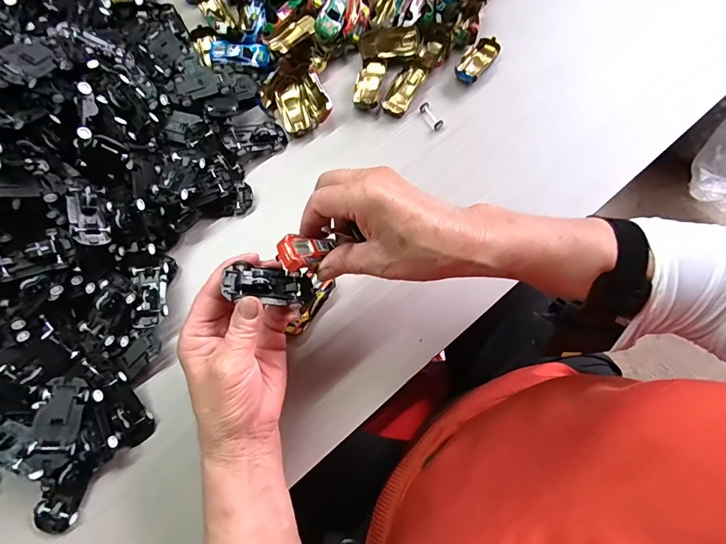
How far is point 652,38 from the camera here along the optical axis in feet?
2.49

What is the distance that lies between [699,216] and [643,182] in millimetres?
227

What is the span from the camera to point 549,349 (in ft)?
1.04

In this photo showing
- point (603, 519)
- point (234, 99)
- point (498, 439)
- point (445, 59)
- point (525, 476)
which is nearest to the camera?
point (603, 519)

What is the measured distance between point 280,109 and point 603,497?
413 mm

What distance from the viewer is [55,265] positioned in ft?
1.05

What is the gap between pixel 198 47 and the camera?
44.3cm

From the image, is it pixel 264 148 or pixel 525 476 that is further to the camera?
pixel 264 148

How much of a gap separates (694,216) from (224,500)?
1497 mm

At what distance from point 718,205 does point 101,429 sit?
1.49 m

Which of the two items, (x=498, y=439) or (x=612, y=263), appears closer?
(x=612, y=263)

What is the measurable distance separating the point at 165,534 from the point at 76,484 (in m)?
0.08

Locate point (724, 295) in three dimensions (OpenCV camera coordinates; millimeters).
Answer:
(233, 15, 264)

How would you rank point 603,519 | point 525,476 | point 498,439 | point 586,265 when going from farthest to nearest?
point 498,439 → point 586,265 → point 525,476 → point 603,519

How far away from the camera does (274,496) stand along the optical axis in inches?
11.47

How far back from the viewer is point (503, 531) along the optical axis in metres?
0.21

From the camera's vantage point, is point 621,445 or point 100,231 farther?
point 100,231

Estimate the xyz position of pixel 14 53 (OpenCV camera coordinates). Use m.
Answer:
(-0.275, -0.173, 0.324)

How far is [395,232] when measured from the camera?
0.837ft

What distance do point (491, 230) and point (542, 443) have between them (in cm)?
13.6

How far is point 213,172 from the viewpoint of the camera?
0.39m

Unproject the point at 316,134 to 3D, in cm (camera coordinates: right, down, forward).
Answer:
(-5.0, -14.6, 43.4)

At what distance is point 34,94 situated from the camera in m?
0.34
